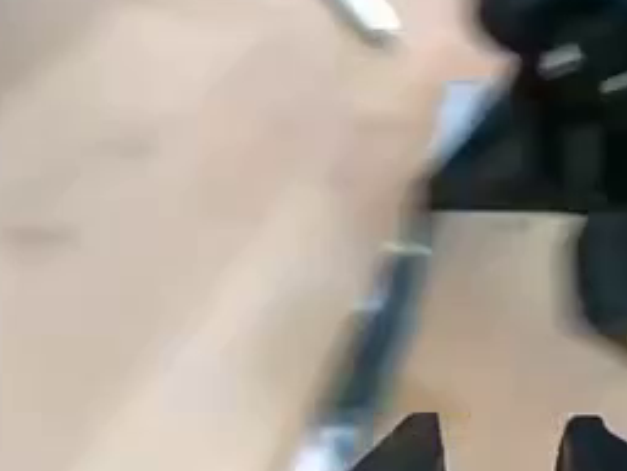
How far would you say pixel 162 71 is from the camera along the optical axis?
0.322 meters

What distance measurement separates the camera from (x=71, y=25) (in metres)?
0.319

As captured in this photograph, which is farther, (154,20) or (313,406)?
(154,20)

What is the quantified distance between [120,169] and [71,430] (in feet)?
0.314

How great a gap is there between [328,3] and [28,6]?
0.127 metres

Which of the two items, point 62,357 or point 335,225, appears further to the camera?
point 335,225

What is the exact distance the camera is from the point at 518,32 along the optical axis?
20.6 centimetres

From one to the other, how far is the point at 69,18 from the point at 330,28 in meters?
0.109

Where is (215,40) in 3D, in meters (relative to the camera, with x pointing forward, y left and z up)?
(0.340, 0.038, 0.078)

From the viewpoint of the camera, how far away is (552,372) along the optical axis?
0.992ft

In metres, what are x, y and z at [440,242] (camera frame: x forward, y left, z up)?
(0.320, -0.052, -0.003)

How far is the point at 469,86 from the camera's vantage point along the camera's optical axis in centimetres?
37.8

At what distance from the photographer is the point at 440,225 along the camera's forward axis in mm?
325

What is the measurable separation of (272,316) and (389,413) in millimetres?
53

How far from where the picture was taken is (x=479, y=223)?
13.12 inches

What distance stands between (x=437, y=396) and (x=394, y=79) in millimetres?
154

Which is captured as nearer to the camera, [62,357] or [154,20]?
[62,357]

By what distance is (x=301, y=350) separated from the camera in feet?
0.894

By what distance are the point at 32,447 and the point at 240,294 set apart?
82 millimetres

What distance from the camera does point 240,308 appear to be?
0.275 metres

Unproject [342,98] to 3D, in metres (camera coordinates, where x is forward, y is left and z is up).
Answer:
(0.346, -0.014, 0.058)
